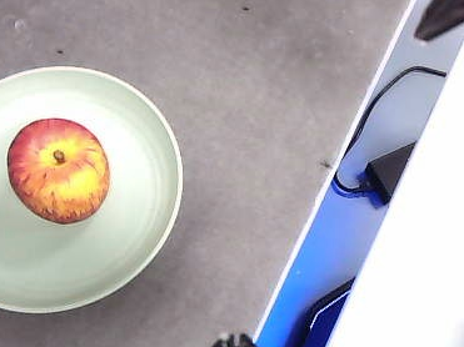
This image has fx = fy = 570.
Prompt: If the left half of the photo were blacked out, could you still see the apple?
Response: no

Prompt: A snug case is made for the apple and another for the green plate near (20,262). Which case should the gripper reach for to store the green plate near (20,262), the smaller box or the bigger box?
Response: the bigger box

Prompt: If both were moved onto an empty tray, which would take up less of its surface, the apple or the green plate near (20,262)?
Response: the apple

